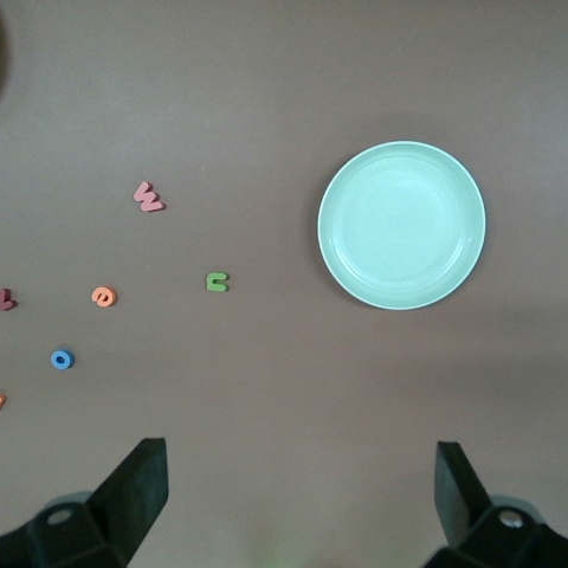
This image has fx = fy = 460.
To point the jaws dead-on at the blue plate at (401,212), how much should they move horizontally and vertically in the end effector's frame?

0.095 meters to the right; 0.102 meters up.

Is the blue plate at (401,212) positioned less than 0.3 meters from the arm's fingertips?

No.

